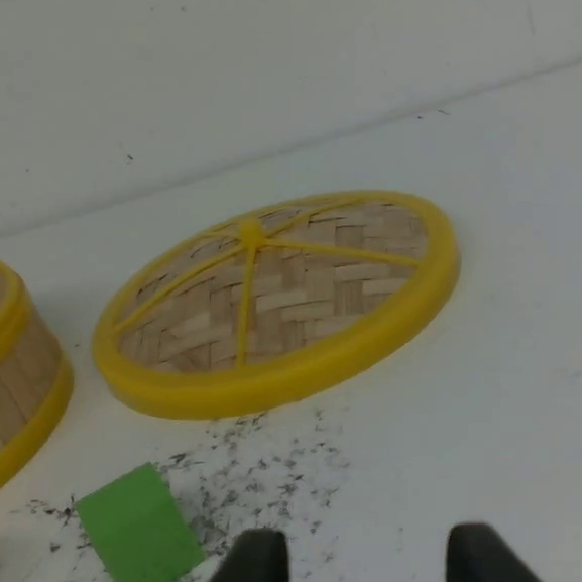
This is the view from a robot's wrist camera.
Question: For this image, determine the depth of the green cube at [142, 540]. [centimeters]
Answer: 35.9 centimeters.

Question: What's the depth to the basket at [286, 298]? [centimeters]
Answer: 48.5 centimeters.

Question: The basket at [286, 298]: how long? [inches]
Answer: 8.2 inches.

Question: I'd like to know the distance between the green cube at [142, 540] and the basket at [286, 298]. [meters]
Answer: 0.171 meters.

